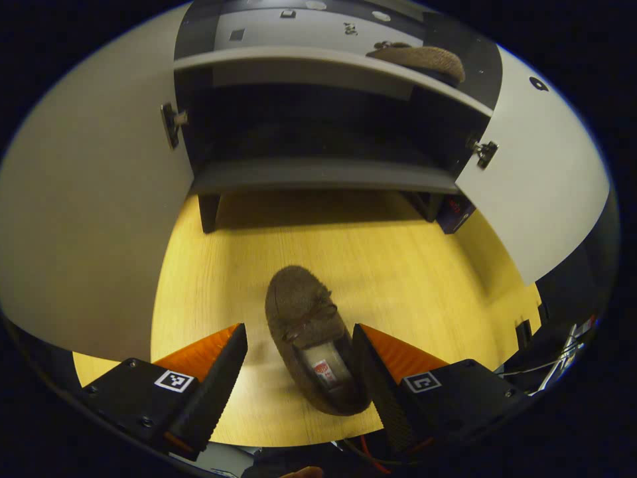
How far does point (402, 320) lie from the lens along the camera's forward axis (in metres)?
0.293

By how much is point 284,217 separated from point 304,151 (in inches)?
5.65

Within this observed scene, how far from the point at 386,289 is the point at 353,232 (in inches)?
5.31

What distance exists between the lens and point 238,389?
7.69 inches

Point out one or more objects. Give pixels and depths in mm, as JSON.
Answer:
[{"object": "wood-look yellow floor", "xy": [381, 266], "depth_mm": 356}]

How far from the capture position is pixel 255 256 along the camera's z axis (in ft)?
1.061

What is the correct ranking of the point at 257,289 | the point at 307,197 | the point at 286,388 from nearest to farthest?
the point at 286,388 < the point at 257,289 < the point at 307,197

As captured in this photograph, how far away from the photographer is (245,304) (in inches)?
10.66

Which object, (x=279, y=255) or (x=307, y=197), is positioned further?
(x=307, y=197)

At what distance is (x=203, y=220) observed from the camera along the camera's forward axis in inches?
12.48

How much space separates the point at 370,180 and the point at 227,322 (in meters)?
0.300

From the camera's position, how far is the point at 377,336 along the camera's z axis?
11.9 cm

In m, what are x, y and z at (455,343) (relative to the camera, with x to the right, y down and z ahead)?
(0.250, 0.207, 0.276)

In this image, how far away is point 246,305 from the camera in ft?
0.884

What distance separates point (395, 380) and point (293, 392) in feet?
0.721

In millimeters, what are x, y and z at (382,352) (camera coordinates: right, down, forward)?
(36, 69, 97)

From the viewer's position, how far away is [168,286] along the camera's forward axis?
26.1cm
